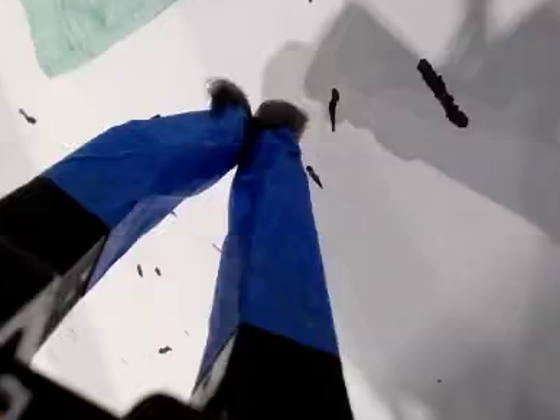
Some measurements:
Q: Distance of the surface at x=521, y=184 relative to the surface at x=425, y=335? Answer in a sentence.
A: The surface at x=425, y=335 and the surface at x=521, y=184 are 4.2 cm apart.
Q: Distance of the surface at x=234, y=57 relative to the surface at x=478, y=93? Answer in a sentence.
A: The surface at x=478, y=93 and the surface at x=234, y=57 are 6.5 cm apart.
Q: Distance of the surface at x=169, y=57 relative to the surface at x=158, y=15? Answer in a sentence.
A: The surface at x=158, y=15 and the surface at x=169, y=57 are 1.2 cm apart.
